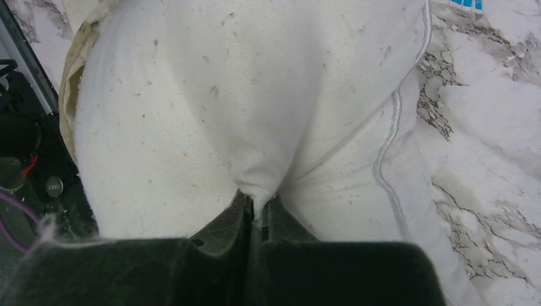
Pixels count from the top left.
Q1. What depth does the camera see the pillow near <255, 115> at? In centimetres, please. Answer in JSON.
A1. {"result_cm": 13.0}

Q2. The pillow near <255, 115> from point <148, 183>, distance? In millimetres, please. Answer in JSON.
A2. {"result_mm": 85}

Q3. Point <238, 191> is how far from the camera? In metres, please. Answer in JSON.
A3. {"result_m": 0.133}

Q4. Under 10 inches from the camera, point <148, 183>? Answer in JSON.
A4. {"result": true}

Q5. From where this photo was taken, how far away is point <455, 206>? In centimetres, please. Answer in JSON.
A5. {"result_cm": 27.8}

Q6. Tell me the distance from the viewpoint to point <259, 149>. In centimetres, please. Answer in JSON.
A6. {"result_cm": 13.0}

